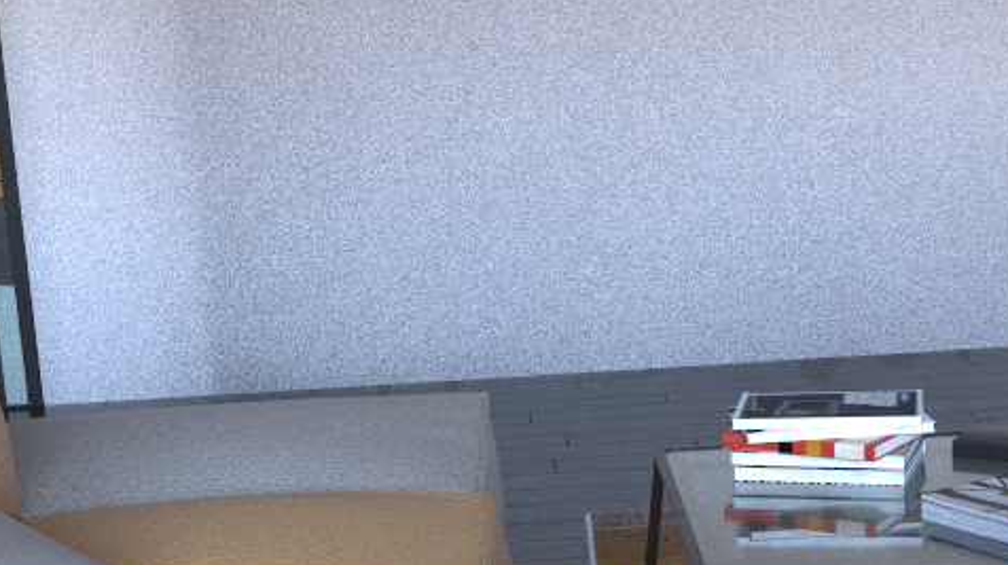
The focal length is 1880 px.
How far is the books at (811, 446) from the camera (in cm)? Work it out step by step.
Opposite edges: (721, 438), (914, 441)
Physical size ≈ 28.4 cm
Size in the image = √((914 - 721)² + (441 - 438)²) = 193 px
Depth = focal length × physical size / size in the image = 1880 × 28.4 / 193 = 276.6 cm
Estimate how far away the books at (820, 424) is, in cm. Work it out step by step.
Opposite edges: (735, 431), (925, 411)
Physical size ≈ 28.3 cm
Size in the image = √((925 - 735)² + (431 - 411)²) = 191 px
Depth = focal length × physical size / size in the image = 1880 × 28.3 / 191 = 278.6 cm
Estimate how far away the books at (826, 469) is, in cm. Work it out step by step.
Opposite edges: (733, 474), (920, 462)
Physical size ≈ 27.9 cm
Size in the image = √((920 - 733)² + (474 - 462)²) = 187 px
Depth = focal length × physical size / size in the image = 1880 × 27.9 / 187 = 280.5 cm
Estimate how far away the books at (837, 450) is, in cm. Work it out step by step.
Opposite edges: (723, 441), (920, 442)
Physical size ≈ 29.3 cm
Size in the image = √((920 - 723)² + (442 - 441)²) = 197 px
Depth = focal length × physical size / size in the image = 1880 × 29.3 / 197 = 279.6 cm
